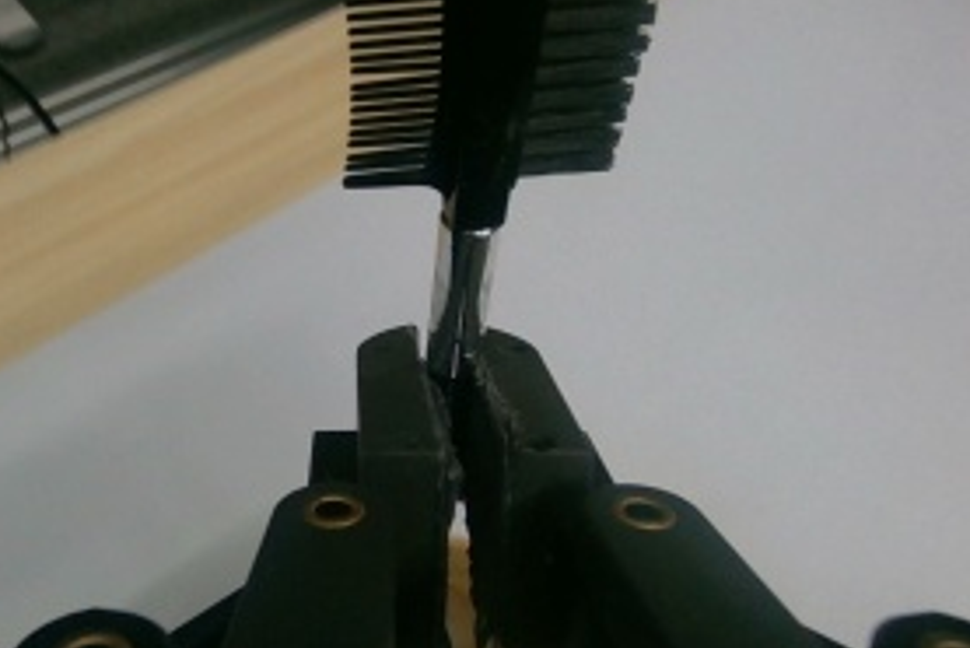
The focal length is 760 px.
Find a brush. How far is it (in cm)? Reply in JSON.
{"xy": [502, 8], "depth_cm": 7.5}
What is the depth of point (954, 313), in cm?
33.7
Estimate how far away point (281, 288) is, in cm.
29.4
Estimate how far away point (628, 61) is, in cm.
8.1
